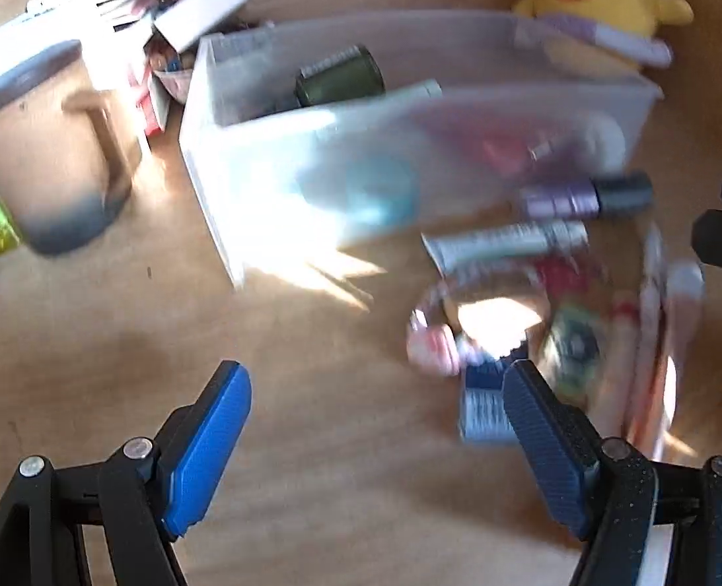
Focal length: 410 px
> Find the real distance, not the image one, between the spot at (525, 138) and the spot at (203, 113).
~5.9 in.
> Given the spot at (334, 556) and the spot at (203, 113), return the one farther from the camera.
The spot at (203, 113).
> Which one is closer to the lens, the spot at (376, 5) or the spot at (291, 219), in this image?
The spot at (291, 219).
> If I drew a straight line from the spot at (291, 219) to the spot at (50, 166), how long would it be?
~5.5 in.
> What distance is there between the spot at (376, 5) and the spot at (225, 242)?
~12.8 in.
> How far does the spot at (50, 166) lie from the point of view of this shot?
~6.3 in.
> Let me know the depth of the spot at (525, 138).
~6.9 in.
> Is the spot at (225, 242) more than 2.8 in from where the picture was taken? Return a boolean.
True
